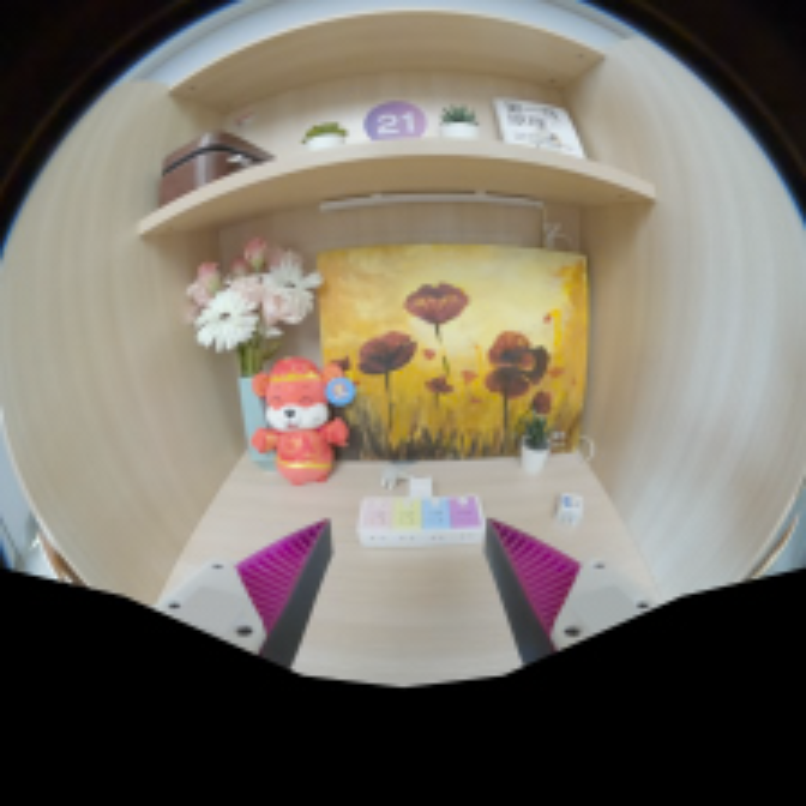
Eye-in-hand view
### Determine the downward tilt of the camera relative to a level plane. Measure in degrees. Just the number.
27

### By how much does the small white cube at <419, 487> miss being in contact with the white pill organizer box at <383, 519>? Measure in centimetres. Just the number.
2.1

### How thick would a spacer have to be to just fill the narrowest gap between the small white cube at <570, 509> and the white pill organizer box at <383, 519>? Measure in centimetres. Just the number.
13.1

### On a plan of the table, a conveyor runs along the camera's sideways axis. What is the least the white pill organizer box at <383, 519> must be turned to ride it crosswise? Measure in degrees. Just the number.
87

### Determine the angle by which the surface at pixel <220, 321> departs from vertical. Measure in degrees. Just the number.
54

